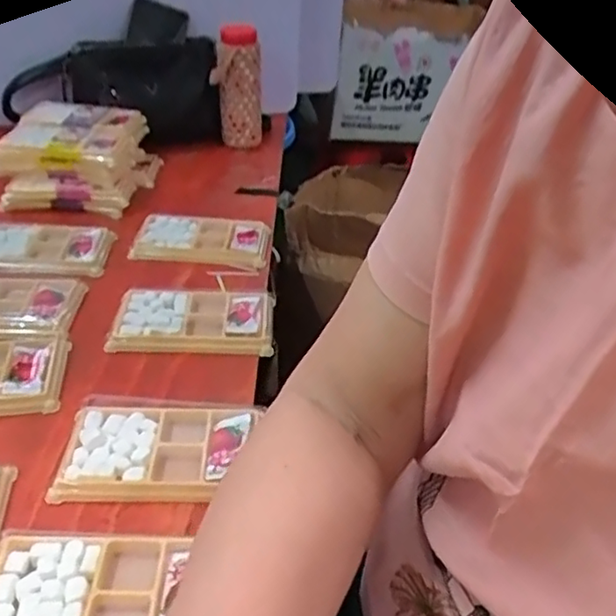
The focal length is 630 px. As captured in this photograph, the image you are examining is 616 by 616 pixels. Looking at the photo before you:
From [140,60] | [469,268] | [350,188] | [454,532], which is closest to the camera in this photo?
[469,268]

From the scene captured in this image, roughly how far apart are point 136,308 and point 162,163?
35.0cm

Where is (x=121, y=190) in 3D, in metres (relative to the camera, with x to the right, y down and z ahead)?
(-0.217, -0.137, 0.731)

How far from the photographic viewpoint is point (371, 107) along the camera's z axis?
176.5cm

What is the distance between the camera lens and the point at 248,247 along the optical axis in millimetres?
656

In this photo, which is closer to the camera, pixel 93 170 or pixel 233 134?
pixel 93 170

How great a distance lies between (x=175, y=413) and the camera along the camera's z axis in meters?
0.458

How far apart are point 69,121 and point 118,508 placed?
0.544m

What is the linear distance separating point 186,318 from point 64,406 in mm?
123

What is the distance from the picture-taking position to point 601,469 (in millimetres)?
212

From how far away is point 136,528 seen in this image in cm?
39.1

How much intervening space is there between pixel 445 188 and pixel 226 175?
60.6 centimetres

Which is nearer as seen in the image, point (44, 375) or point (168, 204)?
point (44, 375)

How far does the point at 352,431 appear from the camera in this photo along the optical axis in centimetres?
32.7

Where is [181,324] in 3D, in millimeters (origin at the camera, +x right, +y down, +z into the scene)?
(-108, 14, 534)

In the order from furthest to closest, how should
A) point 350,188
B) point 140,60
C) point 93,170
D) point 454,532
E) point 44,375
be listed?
point 350,188 → point 140,60 → point 93,170 → point 44,375 → point 454,532

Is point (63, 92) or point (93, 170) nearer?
point (93, 170)

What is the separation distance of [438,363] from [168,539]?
0.201 m

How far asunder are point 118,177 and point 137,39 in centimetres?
25.2

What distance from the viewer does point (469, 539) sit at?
0.316m

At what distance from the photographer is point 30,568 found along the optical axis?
0.352 metres

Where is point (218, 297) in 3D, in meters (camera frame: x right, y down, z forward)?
(-0.082, -0.009, 0.575)

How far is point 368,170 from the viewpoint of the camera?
1.069 meters
